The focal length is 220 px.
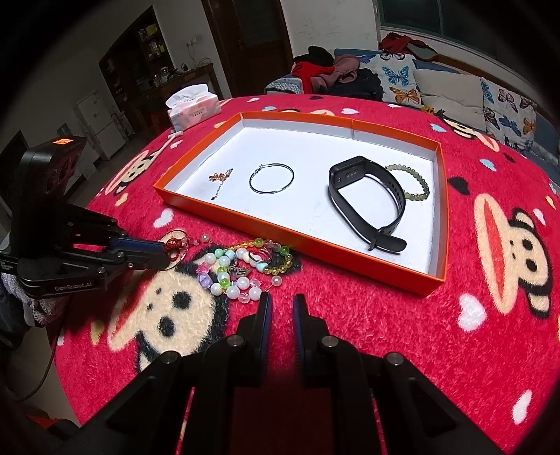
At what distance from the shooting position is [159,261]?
176 millimetres

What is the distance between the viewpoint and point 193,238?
0.20 metres

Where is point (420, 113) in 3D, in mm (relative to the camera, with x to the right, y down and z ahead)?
(270, -248, 295)

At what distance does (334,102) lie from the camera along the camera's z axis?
1.171ft

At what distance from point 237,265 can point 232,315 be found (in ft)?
0.14

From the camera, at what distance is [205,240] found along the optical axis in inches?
7.59

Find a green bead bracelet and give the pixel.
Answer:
[417,182]

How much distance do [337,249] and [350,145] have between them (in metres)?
0.18

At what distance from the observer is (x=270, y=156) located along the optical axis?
256 mm

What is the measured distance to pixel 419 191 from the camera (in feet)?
0.61

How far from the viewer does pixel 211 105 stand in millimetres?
408

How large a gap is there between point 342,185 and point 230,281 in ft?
0.44

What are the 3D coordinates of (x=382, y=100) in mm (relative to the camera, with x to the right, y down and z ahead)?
(669, -936, 1076)

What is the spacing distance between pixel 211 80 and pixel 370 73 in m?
1.85

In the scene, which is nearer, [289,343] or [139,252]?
[289,343]

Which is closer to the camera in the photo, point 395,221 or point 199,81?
point 395,221

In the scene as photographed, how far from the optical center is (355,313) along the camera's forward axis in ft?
0.45

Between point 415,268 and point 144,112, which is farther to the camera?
point 144,112
